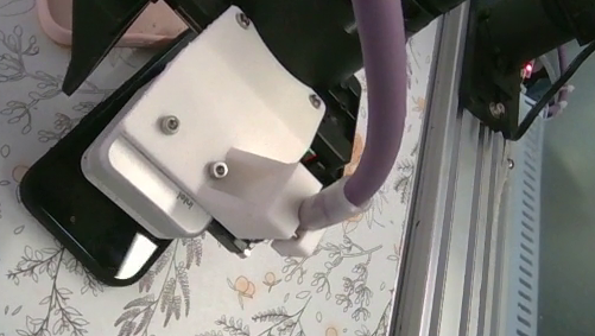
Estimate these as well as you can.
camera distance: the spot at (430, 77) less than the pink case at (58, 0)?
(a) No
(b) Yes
a
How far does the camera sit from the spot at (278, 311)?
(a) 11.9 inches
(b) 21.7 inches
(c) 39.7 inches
a
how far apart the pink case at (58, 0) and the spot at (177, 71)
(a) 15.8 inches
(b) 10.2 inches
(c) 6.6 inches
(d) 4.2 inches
c
